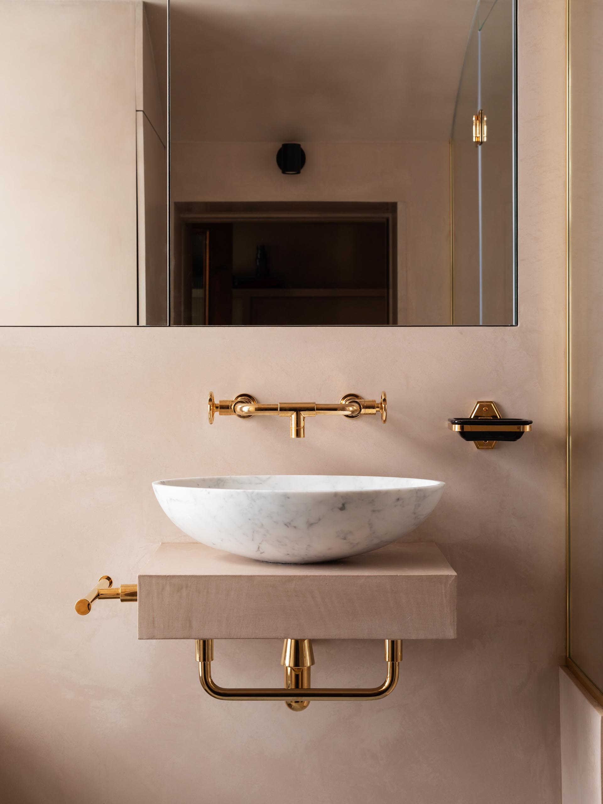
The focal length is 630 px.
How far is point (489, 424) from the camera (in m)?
1.183
